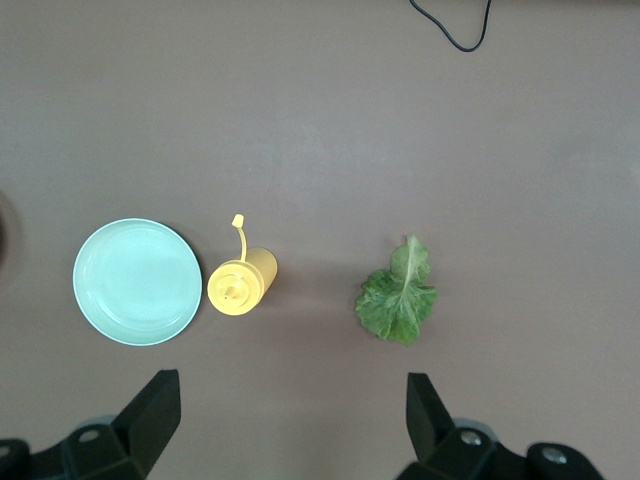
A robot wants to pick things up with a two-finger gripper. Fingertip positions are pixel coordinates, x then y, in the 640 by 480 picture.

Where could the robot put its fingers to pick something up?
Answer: [[225, 252], [258, 314]]

